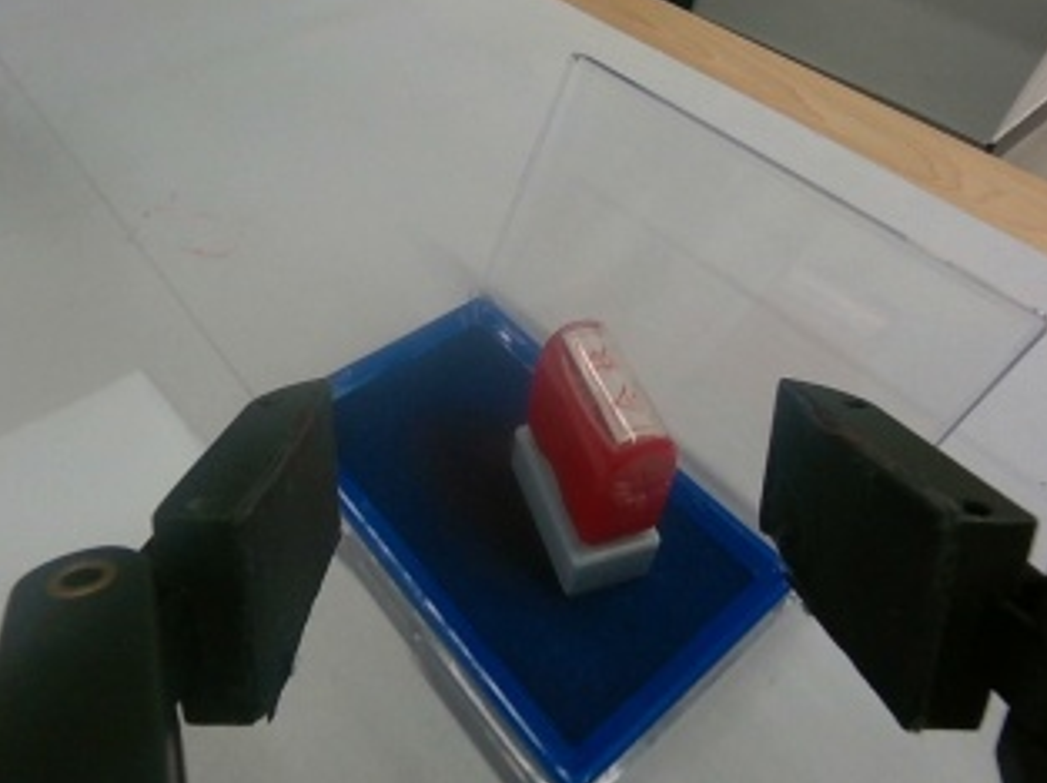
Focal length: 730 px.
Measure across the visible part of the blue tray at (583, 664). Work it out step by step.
Physical size ≈ 13.0 cm
Edges: (359, 363), (688, 692)
Apparent size = √((688 − 359)² + (692 − 363)²) = 465 px
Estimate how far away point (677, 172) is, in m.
0.20
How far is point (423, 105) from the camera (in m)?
0.36
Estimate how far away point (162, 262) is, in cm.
28.0
